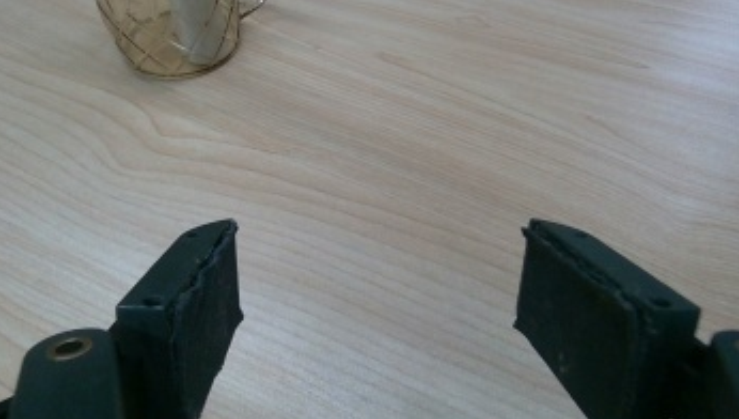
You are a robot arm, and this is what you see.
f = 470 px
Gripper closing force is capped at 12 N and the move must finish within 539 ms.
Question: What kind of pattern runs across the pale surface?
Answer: Woodgrain

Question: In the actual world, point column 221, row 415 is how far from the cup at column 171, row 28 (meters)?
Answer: Approximately 0.187 m.

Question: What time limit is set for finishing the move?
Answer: 539 ms

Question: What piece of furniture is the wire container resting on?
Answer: Table

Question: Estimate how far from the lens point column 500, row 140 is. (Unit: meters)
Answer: Looks like 0.234 m.

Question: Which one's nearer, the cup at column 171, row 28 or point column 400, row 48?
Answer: The cup at column 171, row 28 is the nearer one.

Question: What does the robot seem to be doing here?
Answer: It seems to be holding its open gripper over a table near a wire basket.

